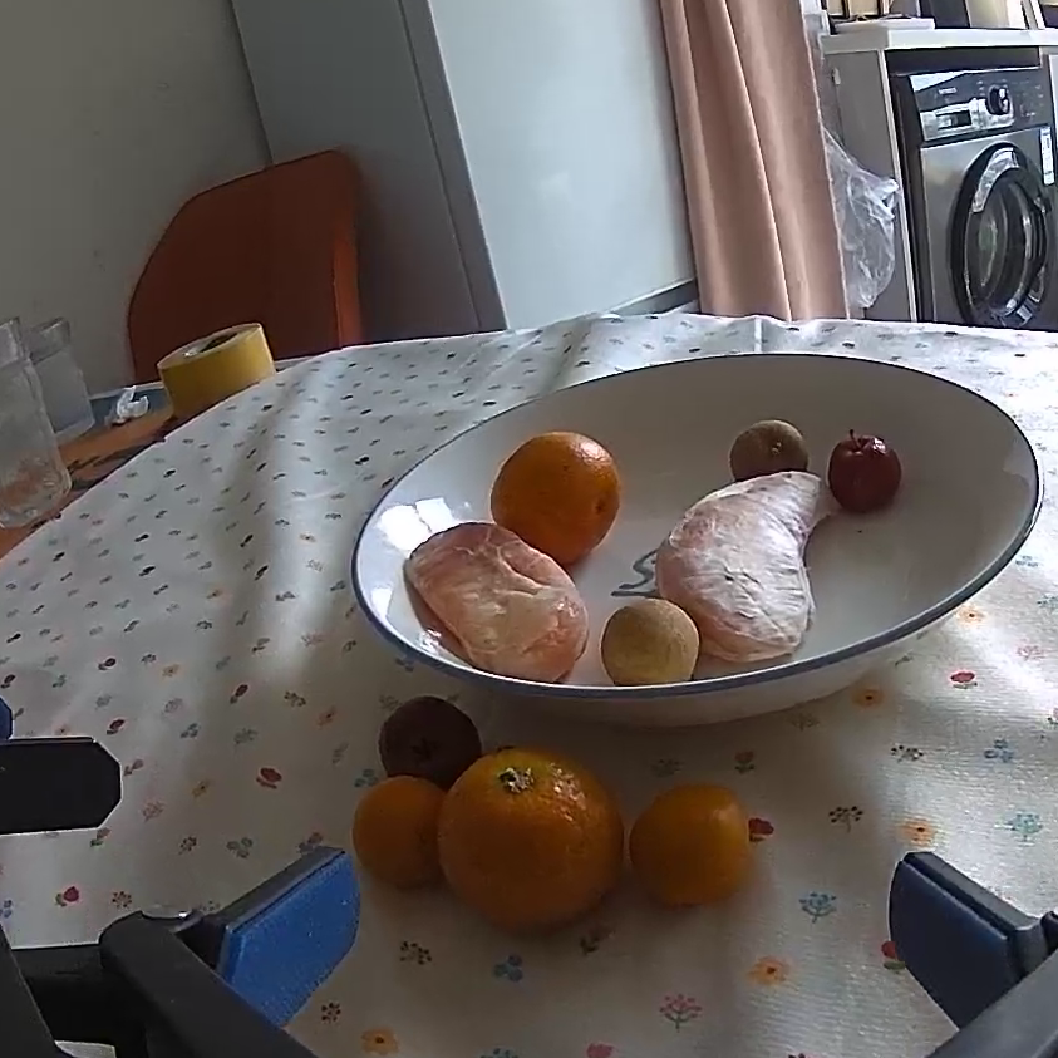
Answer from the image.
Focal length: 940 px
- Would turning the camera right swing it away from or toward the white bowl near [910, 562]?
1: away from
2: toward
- 2
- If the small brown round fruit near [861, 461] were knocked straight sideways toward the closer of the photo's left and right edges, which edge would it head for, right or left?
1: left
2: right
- 2
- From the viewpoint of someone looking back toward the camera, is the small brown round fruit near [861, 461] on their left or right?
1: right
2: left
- 2
